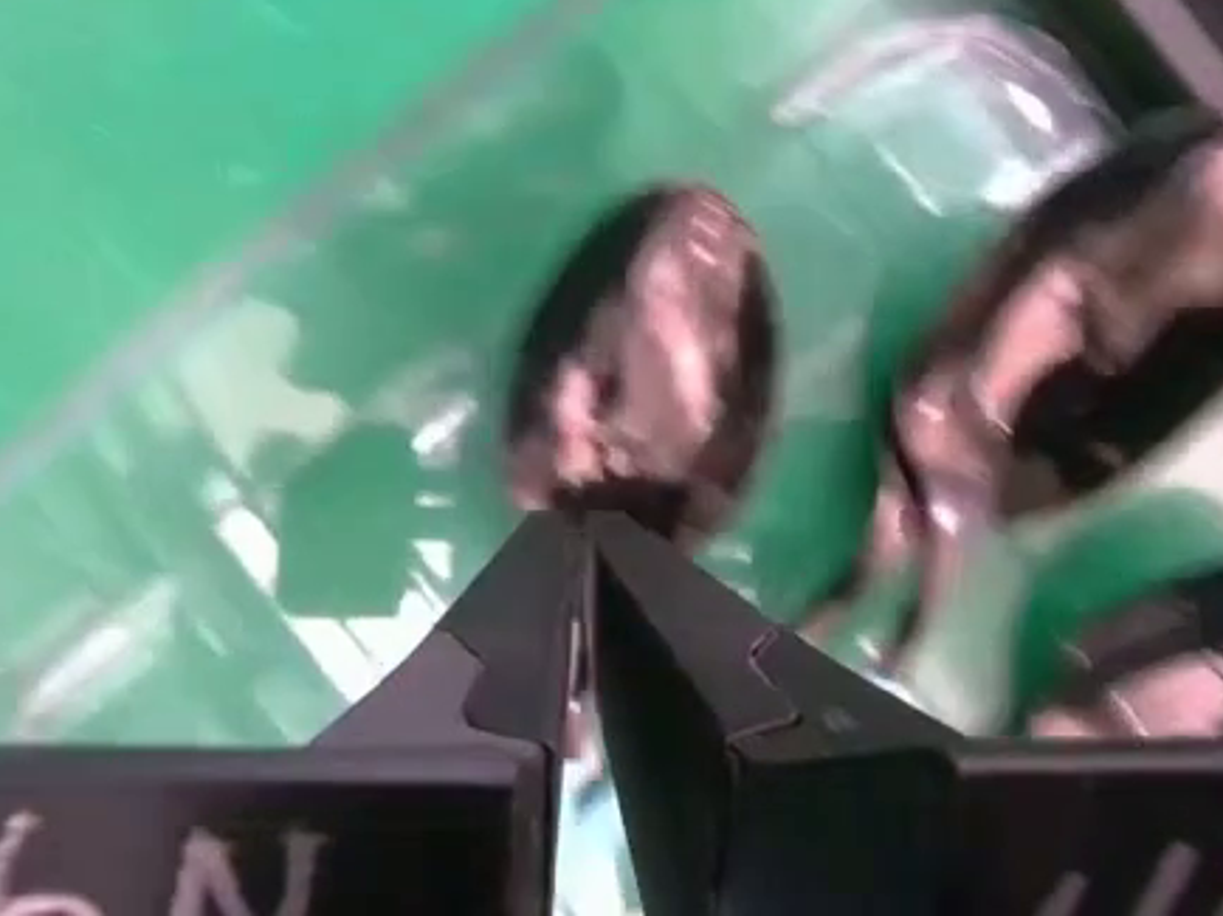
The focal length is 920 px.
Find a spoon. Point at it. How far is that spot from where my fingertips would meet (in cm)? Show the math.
Where the fingertips would meet: at (597, 561), depth ≈ 10.9 cm
Spoon: at (646, 390), depth ≈ 12.7 cm
Forward = object depth - fingertip depth = 12.7 - 10.9 = 1.8 cm
Right of the fingertips ≈ 0.9 cm
Down from the fingertips ≈ -2.1 cm
Total distance = √(forward² + right² + down²) = √(1.8² + 0.9² + (-2.1)²) = 2.9 cm
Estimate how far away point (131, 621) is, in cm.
16.7
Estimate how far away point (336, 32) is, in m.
0.16
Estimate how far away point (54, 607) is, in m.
0.17
